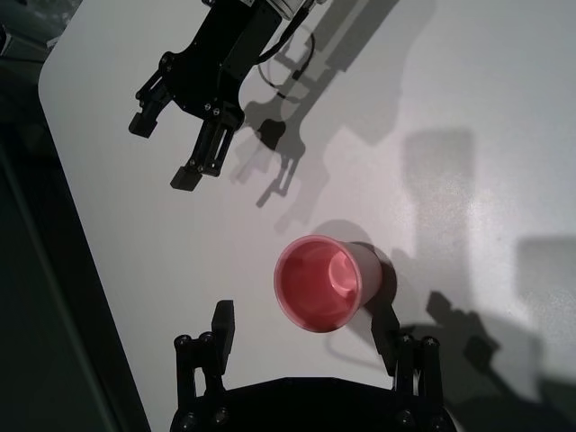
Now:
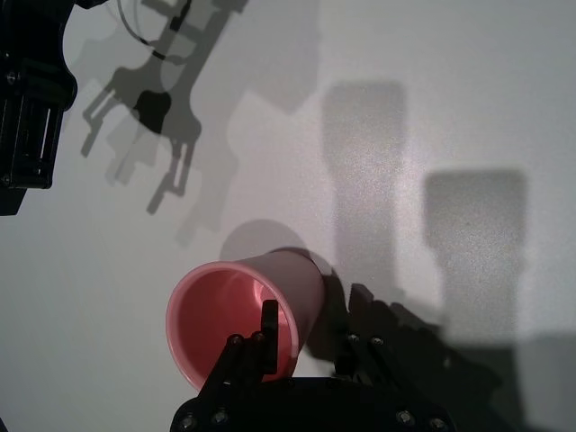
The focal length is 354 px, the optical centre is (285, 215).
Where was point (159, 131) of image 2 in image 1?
[274, 148]
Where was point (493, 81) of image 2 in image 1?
[528, 135]
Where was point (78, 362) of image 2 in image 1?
[186, 311]
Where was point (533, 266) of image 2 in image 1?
[547, 275]
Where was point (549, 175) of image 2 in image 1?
[565, 208]
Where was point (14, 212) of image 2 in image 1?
[192, 189]
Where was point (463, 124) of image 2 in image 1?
[501, 164]
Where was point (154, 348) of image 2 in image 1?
[246, 307]
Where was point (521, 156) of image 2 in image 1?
[545, 191]
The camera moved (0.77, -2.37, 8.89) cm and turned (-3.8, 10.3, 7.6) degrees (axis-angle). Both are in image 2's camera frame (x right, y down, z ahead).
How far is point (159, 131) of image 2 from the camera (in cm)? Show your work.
Match in image 1: (274, 148)
Lens distortion: small
With the camera's turn undone = (274, 148) rotated by (3.8, -10.3, -7.6) degrees = (198, 128)
Disparity in x = 198 - 159 = 39 px
Pixels from centre = 198 - 285 = -87 px
Depth = (focal length * move right - pixels from centre * move ahead) / disparity = (354 * 0.77 - (-87) * 8.89) / 39 = (272.58 - (-773.43)) / 39 = 1046.01 / 39 = 26.8 cm
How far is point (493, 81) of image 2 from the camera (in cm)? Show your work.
Match in image 1: (528, 135)
Lens distortion: small
With the camera's turn undone = (528, 135) rotated by (3.8, -10.3, -7.6) degrees = (435, 94)
Disparity in x = 435 - 493 = -58 px
Pixels from centre = 435 - 285 = 150 px
Depth = (focal length * move right - pixels from centre * move ahead) / disparity = (354 * 0.77 - 150 * 8.89) / (-58) = (272.58 - 1333.5) / (-58) = -1060.92 / (-58) = 18.3 cm
